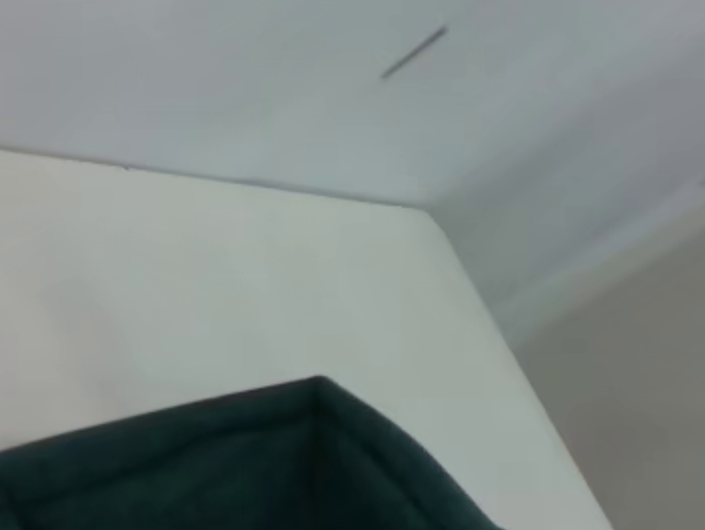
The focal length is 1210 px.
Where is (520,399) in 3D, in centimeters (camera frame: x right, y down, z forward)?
(11.9, 9.6, 86.7)

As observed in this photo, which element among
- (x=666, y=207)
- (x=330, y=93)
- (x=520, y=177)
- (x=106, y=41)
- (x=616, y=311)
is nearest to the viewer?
(x=106, y=41)

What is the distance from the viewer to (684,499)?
1475mm

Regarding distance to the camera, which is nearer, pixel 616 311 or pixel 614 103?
pixel 614 103

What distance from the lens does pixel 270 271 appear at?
0.670 meters

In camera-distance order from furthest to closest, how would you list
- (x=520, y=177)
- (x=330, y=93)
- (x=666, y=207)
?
(x=666, y=207) → (x=520, y=177) → (x=330, y=93)

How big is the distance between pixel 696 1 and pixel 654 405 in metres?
0.817

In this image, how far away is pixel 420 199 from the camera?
872 millimetres

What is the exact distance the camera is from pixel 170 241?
60.4 centimetres

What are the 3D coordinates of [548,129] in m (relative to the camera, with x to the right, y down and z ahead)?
(0.137, -0.095, 0.859)

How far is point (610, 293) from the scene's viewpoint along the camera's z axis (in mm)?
1506

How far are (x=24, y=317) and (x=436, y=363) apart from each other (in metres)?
0.354

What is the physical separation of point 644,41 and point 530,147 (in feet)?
0.416

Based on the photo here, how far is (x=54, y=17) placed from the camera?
45.9 cm

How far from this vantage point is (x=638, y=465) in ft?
4.906

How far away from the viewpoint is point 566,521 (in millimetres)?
816

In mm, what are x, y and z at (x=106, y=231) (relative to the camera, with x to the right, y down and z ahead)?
(-114, -16, 563)

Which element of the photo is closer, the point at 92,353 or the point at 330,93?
the point at 92,353

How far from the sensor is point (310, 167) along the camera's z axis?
0.717 metres

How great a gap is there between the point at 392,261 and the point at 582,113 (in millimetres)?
176

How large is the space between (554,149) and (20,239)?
1.624ft

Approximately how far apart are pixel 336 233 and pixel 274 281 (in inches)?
4.18
